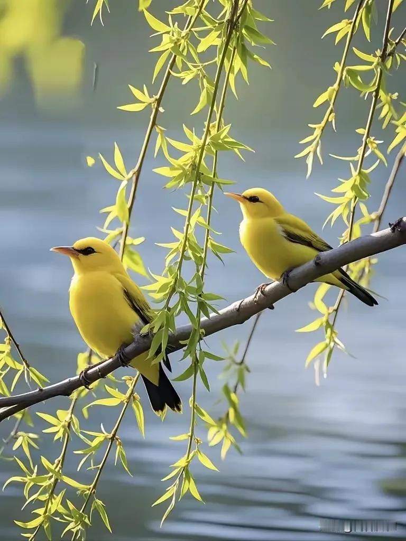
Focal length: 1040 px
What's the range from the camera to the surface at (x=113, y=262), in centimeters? 110.5 cm.
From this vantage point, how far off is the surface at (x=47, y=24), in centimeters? 71.9 cm.
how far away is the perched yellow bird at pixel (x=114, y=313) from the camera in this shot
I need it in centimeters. 107.7 cm.
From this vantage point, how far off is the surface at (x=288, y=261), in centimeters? 112.9 cm.
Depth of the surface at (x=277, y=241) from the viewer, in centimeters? 113.7 cm.
